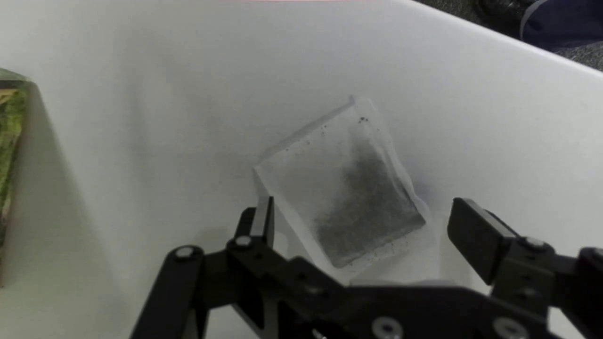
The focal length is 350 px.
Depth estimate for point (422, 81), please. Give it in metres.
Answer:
Estimated at 0.156 metres.
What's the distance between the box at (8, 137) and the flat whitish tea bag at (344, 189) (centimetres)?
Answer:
Best guess: 16.0 centimetres.
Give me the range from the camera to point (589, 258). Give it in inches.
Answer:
Point (589, 258) sits about 4.3 inches away.
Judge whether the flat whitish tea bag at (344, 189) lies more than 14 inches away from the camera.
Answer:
no
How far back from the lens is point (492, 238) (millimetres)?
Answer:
Depth: 131 millimetres.
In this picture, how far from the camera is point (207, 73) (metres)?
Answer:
It's roughly 0.160 metres from the lens.
